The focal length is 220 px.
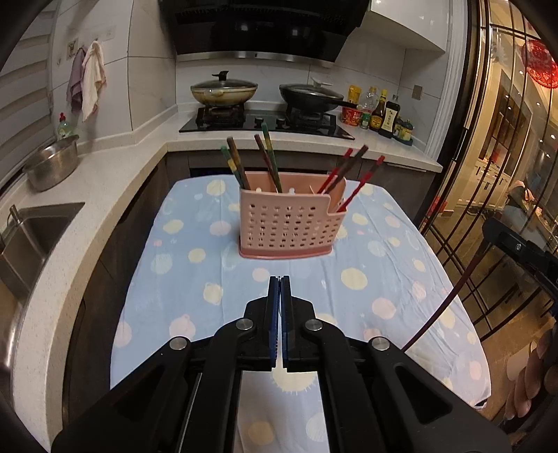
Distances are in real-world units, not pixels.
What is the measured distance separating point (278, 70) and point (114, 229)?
1163 mm

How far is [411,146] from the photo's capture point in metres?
1.05

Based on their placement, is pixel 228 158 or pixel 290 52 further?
pixel 290 52

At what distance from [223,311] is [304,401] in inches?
7.16

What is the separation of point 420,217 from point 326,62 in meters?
1.09

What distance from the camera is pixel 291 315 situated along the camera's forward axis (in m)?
0.09

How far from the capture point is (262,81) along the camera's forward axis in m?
1.04

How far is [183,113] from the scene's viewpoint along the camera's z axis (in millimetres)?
1017

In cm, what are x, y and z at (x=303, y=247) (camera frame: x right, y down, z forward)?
(4.4, 4.0, 39.5)

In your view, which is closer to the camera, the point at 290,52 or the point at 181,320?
the point at 181,320

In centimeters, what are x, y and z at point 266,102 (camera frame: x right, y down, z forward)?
(-7.5, -73.3, 112.8)

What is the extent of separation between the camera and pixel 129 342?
230 mm

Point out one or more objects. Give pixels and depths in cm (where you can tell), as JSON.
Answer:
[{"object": "steel bowl", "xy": [52, 167]}, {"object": "sink", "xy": [31, 237]}, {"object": "blue dotted tablecloth", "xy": [195, 264], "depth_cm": 36.1}, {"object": "pink perforated utensil holder", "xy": [287, 223], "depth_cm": 34.9}]

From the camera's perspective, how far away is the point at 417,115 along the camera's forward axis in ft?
3.23

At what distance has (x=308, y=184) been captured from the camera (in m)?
0.37

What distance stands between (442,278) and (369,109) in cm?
114.2

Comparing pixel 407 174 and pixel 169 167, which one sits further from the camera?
pixel 407 174

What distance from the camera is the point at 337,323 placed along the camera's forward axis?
0.31 m
